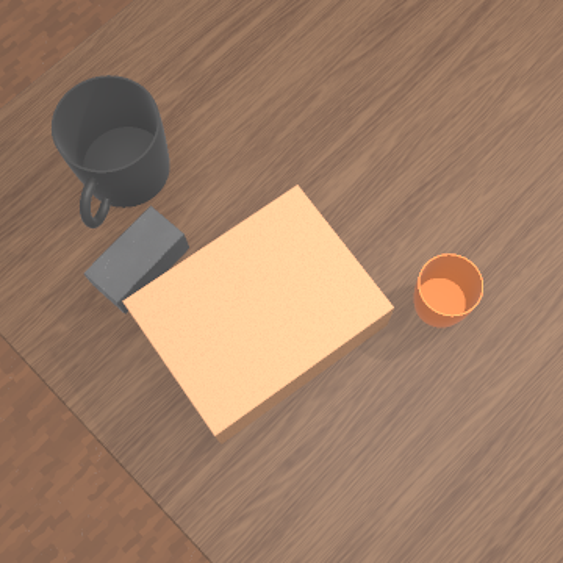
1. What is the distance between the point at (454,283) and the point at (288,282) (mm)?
174
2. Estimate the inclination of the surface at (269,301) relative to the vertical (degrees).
90
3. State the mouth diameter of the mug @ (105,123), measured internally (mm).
95
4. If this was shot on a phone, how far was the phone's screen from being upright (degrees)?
73
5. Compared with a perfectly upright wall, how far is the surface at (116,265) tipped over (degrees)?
90
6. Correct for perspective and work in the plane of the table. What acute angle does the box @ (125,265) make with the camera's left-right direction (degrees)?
49
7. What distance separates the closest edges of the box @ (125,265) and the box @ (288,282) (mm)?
11
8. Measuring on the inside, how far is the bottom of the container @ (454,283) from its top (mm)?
57
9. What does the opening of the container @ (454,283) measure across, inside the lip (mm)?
56
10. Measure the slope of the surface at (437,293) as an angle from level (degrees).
0
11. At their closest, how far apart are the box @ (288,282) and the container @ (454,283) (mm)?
27
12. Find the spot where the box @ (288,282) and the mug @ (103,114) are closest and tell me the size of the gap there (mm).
85
